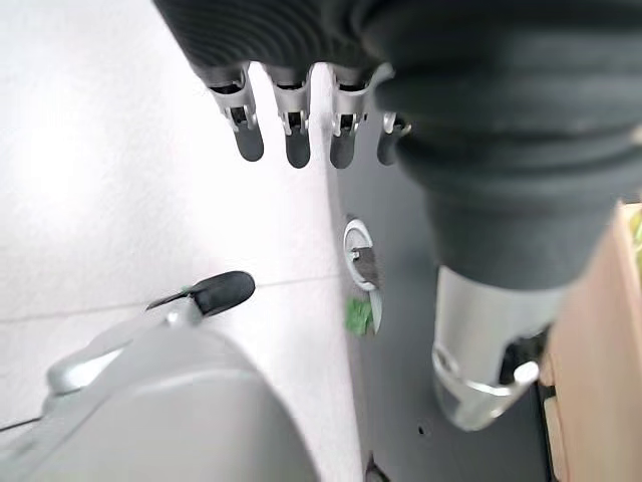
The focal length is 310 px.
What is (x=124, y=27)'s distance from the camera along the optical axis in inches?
23.40

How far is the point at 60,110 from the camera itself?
0.540 m

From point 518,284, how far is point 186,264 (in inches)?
24.23

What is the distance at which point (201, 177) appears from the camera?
0.621m

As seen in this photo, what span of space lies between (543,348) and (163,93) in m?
0.735

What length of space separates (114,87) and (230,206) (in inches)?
11.45

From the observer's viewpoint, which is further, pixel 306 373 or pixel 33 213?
pixel 306 373

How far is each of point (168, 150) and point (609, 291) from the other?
674 millimetres

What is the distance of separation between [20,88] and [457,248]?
76.4cm

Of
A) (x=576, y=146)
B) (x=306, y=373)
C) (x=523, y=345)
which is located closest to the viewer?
(x=576, y=146)

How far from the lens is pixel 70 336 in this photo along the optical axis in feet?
1.710

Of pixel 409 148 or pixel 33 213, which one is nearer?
pixel 409 148

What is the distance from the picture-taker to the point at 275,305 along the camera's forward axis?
0.659 meters

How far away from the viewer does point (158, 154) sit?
596mm

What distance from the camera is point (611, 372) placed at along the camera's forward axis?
22.2cm

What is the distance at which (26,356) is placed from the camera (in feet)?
1.624

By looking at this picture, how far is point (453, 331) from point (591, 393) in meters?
0.235

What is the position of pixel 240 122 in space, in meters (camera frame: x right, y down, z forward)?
(-0.041, -0.063, 0.144)

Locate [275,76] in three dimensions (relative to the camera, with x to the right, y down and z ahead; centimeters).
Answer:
(-2.0, -7.0, 12.0)

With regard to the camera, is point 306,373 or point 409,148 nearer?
point 409,148

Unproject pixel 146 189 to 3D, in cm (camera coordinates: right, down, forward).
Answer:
(-33.7, -13.1, 58.3)

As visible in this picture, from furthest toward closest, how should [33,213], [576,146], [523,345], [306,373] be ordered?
[306,373] > [33,213] > [523,345] > [576,146]

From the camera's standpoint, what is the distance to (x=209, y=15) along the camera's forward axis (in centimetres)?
6.7
